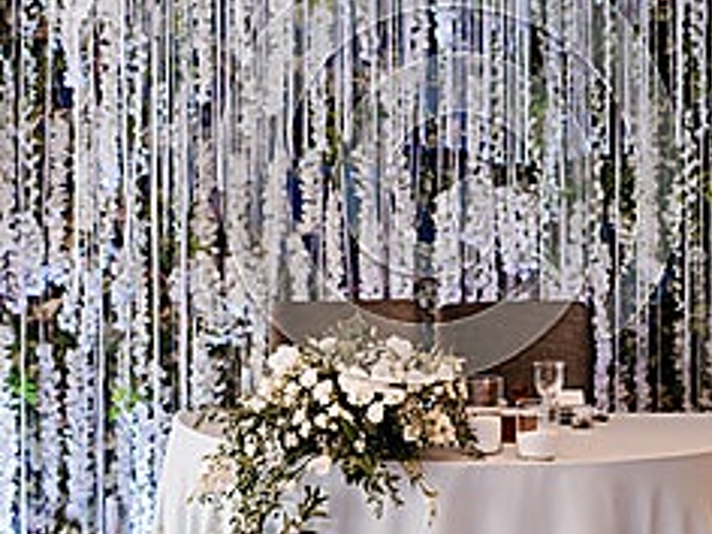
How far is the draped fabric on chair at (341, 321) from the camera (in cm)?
579.3
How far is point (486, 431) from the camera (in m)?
4.793
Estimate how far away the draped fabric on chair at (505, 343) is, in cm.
581.6
